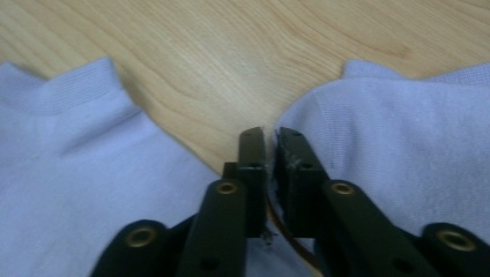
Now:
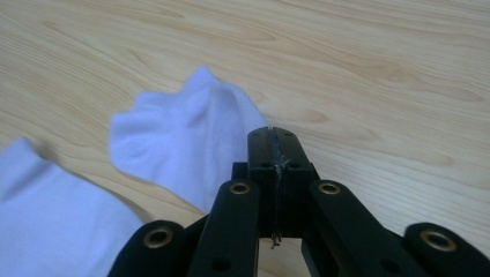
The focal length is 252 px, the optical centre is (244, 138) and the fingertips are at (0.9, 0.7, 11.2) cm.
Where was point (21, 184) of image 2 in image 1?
[95, 135]
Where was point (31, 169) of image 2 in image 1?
[115, 116]
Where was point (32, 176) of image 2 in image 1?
[114, 126]
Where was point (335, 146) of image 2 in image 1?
out of view
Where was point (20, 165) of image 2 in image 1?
[100, 106]
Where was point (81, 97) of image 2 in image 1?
[189, 15]
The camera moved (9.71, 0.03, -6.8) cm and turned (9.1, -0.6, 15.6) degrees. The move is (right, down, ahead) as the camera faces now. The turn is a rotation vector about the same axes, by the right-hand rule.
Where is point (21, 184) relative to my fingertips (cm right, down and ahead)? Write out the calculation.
Match in image 1: (95, 135)
Lens distortion: small
Without the rotation = (95, 135) rotated by (-9.1, 0.6, -15.6) degrees = (105, 216)
Disparity in x = 105 - 21 = 84 px
Pixels from centre = 105 - 244 = -139 px
Depth = (focal length * move right - pixels from centre * move ahead) / disparity = (252 * 9.71 - (-139) * (-6.8)) / 84 = (2446.92 - 945.2) / 84 = 1501.72 / 84 = 17.9 cm
Right of the camera: about -16.0 cm
Down from the camera: about 3.3 cm
Offset = (right, down, depth) - fingertips = (-16.0, 3.3, 17.9) - (0.9, 0.7, 11.2) = (-16.9, 2.6, 6.7) cm
Between the fingers? no
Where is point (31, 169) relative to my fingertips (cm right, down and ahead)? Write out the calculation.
Match in image 1: (115, 116)
Lens distortion: small
Without the rotation = (115, 116) rotated by (-9.1, 0.6, -15.6) degrees = (121, 191)
Disparity in x = 121 - 31 = 90 px
Pixels from centre = 121 - 244 = -123 px
Depth = (focal length * move right - pixels from centre * move ahead) / disparity = (252 * 9.71 - (-123) * (-6.8)) / 90 = (2446.92 - 836.4) / 90 = 1610.52 / 90 = 17.9 cm
Right of the camera: about -15.3 cm
Down from the camera: about 2.2 cm
Offset = (right, down, depth) - fingertips = (-15.3, 2.2, 17.9) - (0.9, 0.7, 11.2) = (-16.2, 1.5, 6.7) cm
Between the fingers? no
